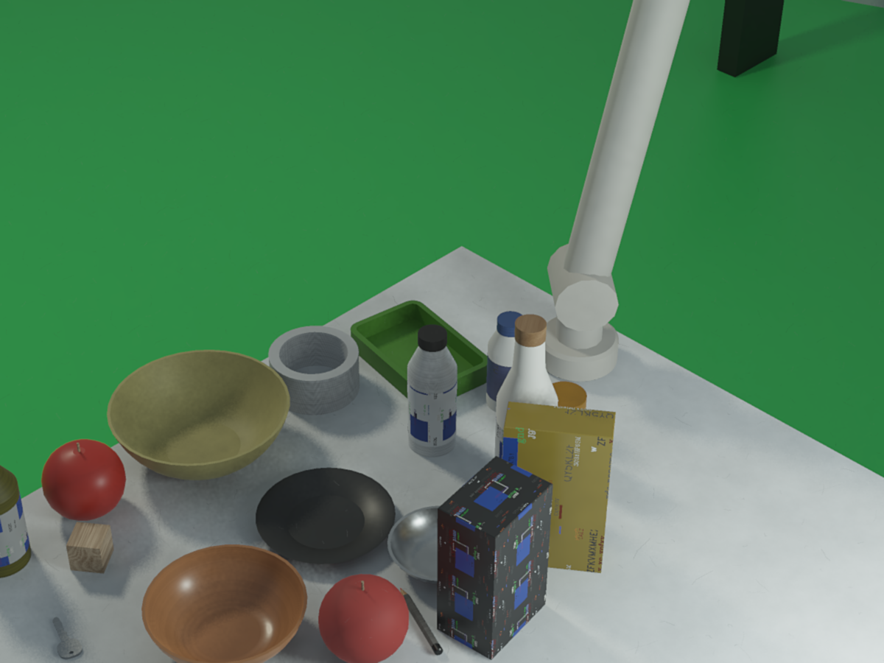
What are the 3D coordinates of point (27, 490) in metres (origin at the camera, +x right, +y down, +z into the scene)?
(-0.737, 0.283, 2.945)

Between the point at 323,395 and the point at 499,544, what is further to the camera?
the point at 323,395

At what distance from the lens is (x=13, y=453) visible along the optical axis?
3.024 m

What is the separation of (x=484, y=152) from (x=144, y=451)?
2.250 m

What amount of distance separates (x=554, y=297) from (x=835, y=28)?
2863 mm

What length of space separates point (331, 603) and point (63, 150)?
2.599 m

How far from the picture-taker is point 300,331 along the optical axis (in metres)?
1.855

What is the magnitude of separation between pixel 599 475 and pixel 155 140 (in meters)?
2.582

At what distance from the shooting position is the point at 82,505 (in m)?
1.635

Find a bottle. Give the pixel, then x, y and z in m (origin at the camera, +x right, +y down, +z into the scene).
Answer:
(432,395), at (-0.010, 0.066, 1.707)

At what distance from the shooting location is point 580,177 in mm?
3798

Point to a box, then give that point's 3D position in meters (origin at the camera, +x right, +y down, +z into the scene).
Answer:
(493, 556), at (0.045, 0.197, 1.452)

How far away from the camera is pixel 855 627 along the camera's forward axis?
5.144ft

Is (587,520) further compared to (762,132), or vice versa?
(762,132)

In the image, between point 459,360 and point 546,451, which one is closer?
point 546,451

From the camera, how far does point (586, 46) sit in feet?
14.169

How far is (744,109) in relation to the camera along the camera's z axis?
4056 mm

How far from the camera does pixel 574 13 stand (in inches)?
175.94

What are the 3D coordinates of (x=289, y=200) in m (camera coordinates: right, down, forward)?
(-0.341, -0.295, 3.715)
